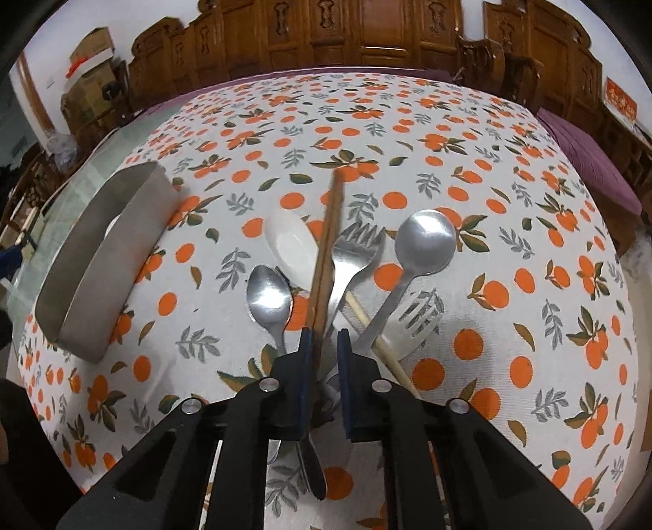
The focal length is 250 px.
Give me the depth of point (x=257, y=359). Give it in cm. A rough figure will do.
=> 14 centimeters.
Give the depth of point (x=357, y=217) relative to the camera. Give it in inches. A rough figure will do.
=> I'd say 8 inches.
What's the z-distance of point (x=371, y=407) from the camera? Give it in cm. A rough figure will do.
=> Close to 7 centimeters.
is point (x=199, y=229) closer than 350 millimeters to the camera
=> yes
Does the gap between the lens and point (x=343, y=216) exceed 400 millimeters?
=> no
